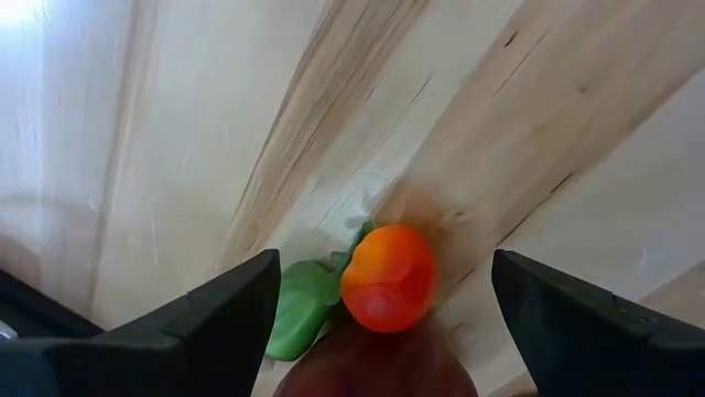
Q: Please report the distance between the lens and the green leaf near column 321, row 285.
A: approx. 13 centimetres
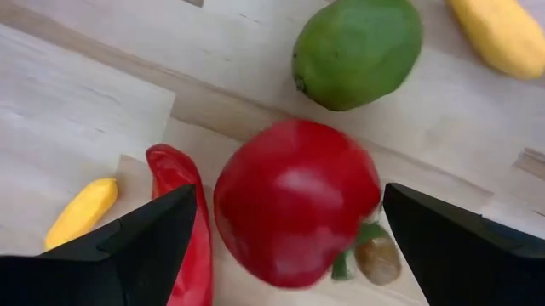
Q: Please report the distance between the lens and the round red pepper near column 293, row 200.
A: approx. 9 centimetres
